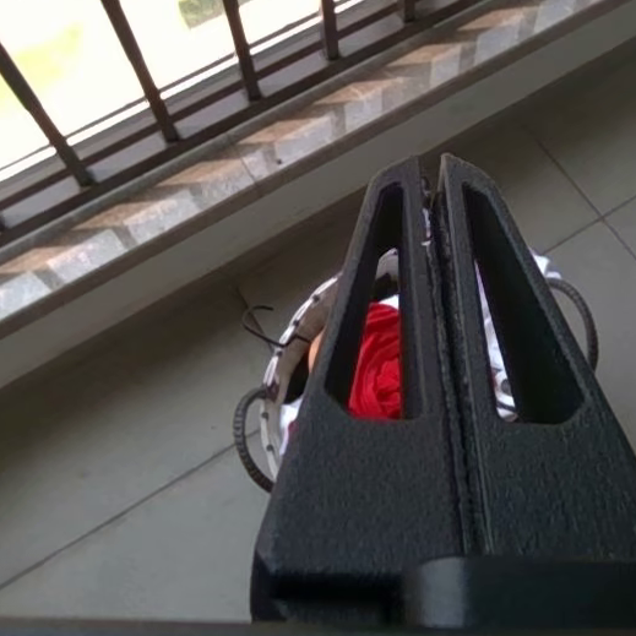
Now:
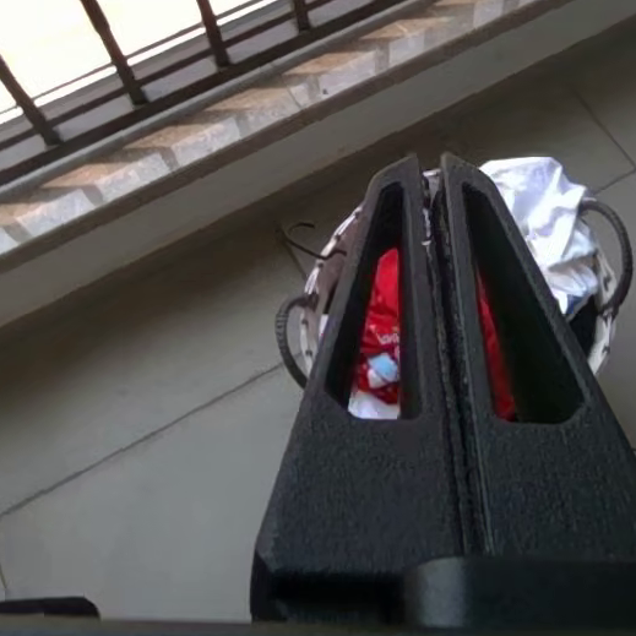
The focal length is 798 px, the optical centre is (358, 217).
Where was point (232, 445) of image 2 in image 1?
[198, 526]
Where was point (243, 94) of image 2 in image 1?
[194, 168]
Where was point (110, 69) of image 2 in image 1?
[54, 148]
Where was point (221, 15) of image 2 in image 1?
[164, 88]
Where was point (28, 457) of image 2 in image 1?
out of view
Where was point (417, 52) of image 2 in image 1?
[374, 115]
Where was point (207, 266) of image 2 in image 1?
[167, 336]
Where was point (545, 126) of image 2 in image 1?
[507, 177]
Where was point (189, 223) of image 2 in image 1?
[145, 296]
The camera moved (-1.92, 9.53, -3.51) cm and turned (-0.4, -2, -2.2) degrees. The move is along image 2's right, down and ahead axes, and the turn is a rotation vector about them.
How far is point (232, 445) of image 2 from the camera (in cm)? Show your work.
In image 1: (198, 526)
Lens distortion: small
With the camera's turn undone = (198, 526) rotated by (0.4, 2, 2.2) degrees = (216, 512)
Parallax in y = 512 − 445 = 67 px
Pixels from centre = 512 − 217 = 295 px
Depth = (focal length × move down − pixels from centre × move ahead) / parallax = (798 × 9.53 − 295 × (-3.51)) / 67 = (7604.94 − (-1035.45)) / 67 = 8640.39 / 67 = 129.0 cm
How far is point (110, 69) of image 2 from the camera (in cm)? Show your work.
In image 1: (54, 148)
Lens distortion: small
With the camera's turn undone = (54, 148) rotated by (0.4, 2, 2.2) degrees = (88, 132)
Parallax in y = 132 − 69 = 63 px
Pixels from centre = 132 − 217 = -85 px
Depth = (focal length × move down − pixels from centre × move ahead) / parallax = (798 × 9.53 − (-85) × (-3.51)) / 63 = (7604.94 − 298.35) / 63 = 7306.59 / 63 = 116.0 cm
